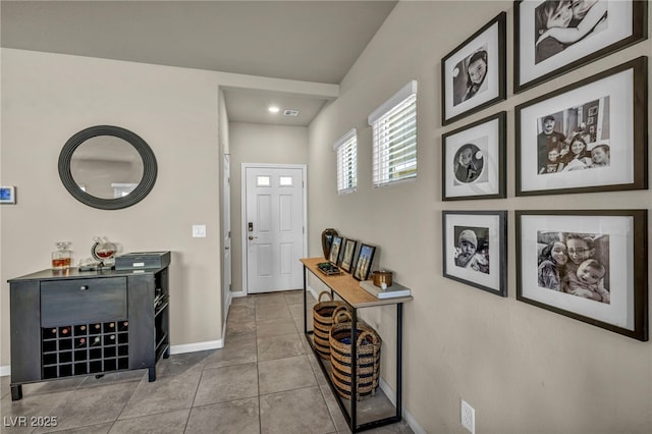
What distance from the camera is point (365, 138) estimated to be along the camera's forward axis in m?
2.55

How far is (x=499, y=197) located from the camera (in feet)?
3.89

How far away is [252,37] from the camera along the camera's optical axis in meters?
2.33

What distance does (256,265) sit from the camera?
467 centimetres

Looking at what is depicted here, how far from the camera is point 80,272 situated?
2359 mm

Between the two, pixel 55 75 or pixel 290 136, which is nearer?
pixel 55 75

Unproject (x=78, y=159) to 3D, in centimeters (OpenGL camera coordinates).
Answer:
(-222, 52, -262)

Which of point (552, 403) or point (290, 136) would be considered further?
point (290, 136)

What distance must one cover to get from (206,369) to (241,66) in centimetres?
282

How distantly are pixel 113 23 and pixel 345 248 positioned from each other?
2.55 metres

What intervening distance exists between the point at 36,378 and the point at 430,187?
307 cm

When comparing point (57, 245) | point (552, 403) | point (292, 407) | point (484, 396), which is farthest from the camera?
point (57, 245)

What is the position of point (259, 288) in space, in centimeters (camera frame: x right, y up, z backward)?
(-107, -115, -469)

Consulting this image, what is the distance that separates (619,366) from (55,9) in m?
3.41

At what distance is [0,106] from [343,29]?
2965 millimetres

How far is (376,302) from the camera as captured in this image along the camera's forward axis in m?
1.75

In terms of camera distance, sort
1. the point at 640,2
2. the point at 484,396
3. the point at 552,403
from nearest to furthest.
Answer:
the point at 640,2 → the point at 552,403 → the point at 484,396

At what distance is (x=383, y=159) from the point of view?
2.24 m

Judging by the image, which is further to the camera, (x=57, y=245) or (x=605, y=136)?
(x=57, y=245)

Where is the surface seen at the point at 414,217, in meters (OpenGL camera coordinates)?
(0.54, 0.00, -1.80)

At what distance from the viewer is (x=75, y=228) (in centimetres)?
263

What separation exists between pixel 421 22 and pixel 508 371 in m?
1.84

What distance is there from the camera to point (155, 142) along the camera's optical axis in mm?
2795
